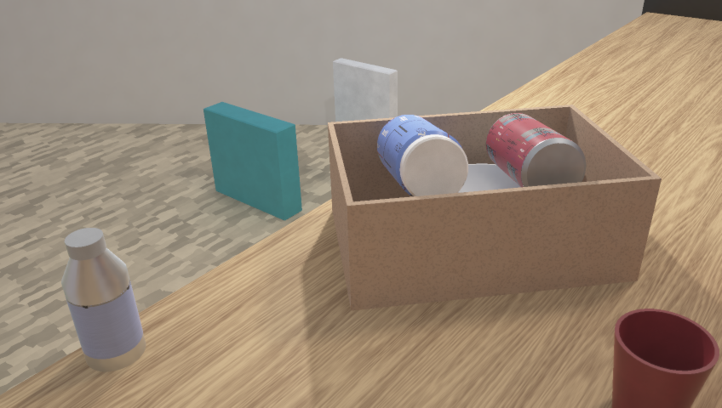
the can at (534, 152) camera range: 24.0in
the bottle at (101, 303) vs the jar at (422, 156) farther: The jar
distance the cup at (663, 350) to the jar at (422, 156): 10.4in
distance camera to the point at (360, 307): 24.7in
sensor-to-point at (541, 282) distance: 25.4in
